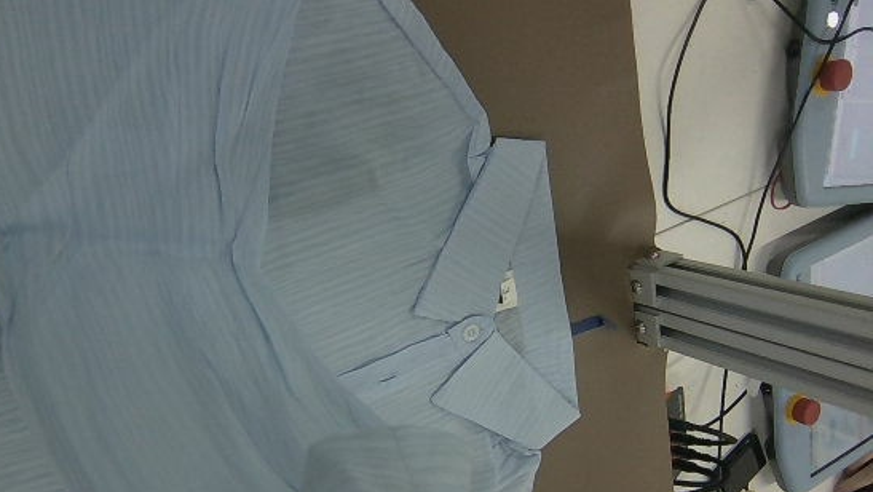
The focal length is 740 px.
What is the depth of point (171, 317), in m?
0.40
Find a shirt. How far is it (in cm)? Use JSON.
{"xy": [98, 155], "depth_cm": 36.0}
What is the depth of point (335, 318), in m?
0.44
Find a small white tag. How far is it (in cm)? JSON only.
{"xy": [509, 291], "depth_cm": 49.7}
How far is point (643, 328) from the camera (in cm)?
55.0
